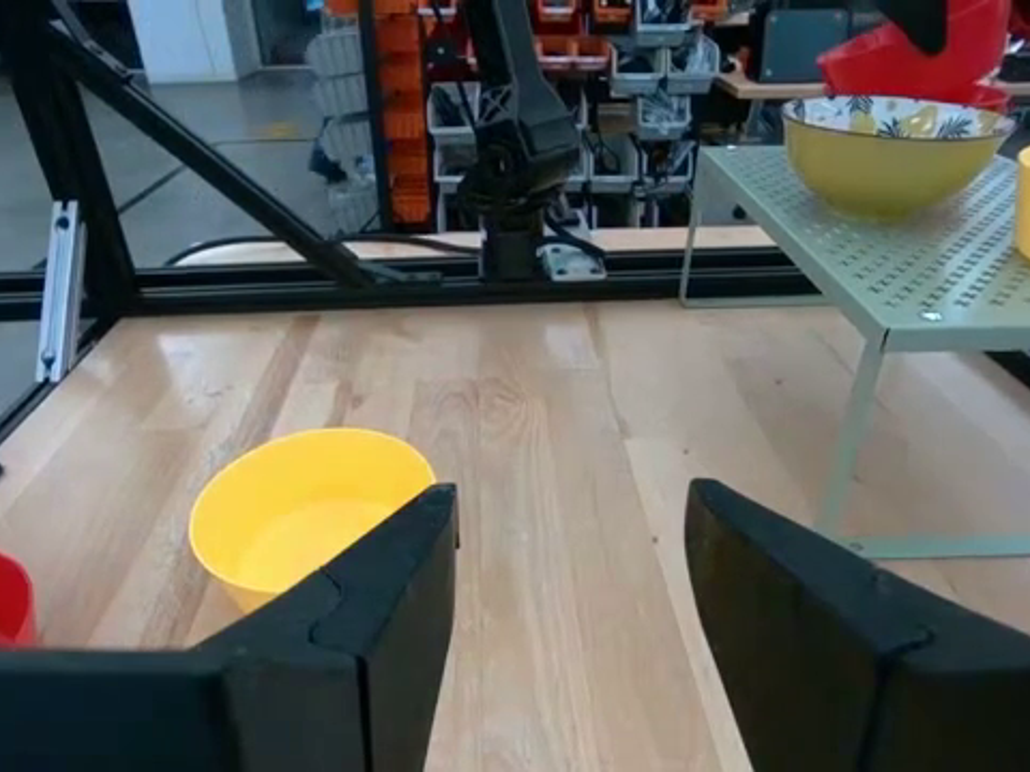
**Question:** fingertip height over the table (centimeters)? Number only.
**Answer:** 20.0

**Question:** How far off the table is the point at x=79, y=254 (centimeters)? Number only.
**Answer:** 6.7

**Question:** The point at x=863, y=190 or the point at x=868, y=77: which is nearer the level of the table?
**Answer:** point at x=863, y=190

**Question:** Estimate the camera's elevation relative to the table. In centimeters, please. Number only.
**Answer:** 27.5

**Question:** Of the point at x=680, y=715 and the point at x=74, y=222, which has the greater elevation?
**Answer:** point at x=74, y=222

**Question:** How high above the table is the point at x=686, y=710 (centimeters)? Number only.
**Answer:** 0.0

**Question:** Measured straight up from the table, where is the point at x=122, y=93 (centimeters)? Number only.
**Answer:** 18.7

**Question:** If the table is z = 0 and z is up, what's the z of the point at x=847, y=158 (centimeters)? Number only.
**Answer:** 18.0

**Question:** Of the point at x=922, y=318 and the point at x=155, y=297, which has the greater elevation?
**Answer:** point at x=922, y=318

